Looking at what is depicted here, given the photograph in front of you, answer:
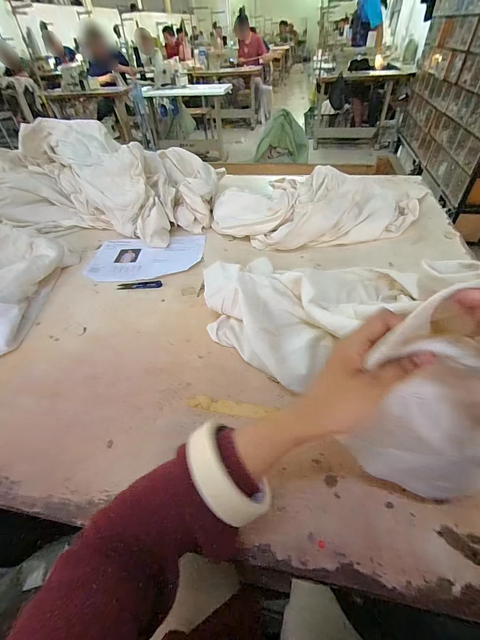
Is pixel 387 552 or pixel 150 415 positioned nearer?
pixel 387 552

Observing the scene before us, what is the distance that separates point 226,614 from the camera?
456 mm

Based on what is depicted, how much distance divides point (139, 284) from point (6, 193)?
1.729 feet

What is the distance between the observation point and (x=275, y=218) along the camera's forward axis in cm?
71.8

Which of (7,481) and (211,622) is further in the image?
(211,622)

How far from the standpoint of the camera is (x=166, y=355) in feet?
1.769

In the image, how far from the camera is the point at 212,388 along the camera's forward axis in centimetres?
49.1

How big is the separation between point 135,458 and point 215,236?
2.019 ft

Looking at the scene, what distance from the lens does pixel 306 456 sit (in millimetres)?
403

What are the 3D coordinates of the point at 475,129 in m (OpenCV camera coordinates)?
(1.355, -1.099, 1.713)

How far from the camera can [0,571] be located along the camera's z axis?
0.559 m

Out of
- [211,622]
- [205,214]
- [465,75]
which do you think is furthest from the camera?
[465,75]

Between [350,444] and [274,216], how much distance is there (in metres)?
0.550

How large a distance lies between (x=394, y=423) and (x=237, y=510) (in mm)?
160

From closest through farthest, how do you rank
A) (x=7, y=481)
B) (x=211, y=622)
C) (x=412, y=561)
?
1. (x=412, y=561)
2. (x=7, y=481)
3. (x=211, y=622)

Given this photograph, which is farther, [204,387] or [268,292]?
[268,292]

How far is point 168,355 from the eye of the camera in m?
0.540

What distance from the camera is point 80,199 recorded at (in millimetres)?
868

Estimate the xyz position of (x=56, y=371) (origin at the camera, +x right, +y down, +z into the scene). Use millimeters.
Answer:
(-323, 90, 523)

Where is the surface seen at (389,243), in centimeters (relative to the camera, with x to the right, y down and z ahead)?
(38.9, -20.0, 77.5)

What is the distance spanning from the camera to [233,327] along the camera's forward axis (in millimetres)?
549

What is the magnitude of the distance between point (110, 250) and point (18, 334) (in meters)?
0.321

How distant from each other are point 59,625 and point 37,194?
0.992 m
